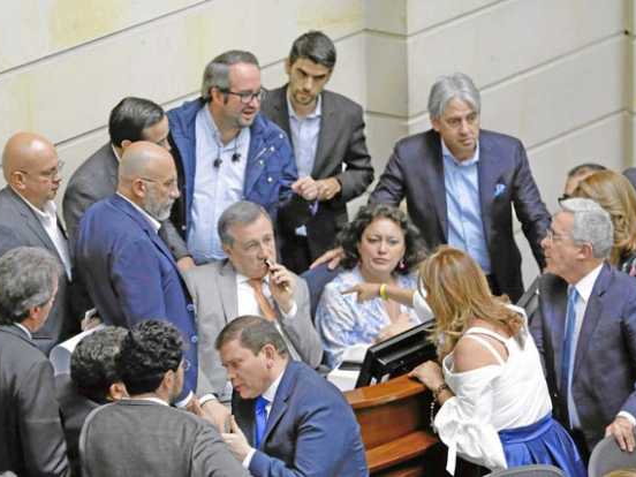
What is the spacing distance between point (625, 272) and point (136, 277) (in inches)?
93.2

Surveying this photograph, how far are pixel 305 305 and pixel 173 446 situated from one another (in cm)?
301

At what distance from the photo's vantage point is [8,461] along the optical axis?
1122 centimetres

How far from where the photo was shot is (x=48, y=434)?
436 inches

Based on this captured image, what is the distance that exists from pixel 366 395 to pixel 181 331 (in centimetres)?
81

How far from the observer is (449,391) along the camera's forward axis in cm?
1239

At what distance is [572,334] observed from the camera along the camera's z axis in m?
13.1

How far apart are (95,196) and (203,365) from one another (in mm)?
979

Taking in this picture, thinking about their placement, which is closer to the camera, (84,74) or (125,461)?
(125,461)

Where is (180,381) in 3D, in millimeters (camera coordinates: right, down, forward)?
(-440, 459, 10803)

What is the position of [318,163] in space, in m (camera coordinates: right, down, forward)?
(0.00, -0.35, 15.59)

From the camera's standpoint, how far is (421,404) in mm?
12642

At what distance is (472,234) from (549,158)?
3601 millimetres

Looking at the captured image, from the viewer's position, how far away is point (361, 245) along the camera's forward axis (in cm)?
1411

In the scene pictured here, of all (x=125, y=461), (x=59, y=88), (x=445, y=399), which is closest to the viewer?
(x=125, y=461)

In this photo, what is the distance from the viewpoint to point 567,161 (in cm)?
1921

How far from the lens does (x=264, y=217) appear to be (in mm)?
13124

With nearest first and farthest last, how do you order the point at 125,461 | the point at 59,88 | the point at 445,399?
the point at 125,461, the point at 445,399, the point at 59,88

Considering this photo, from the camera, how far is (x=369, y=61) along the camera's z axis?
17642 mm

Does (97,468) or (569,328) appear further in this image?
(569,328)

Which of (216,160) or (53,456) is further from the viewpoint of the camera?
(216,160)

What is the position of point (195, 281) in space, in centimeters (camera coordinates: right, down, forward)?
(-47, 17, 1305)

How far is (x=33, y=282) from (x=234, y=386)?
0.79 m
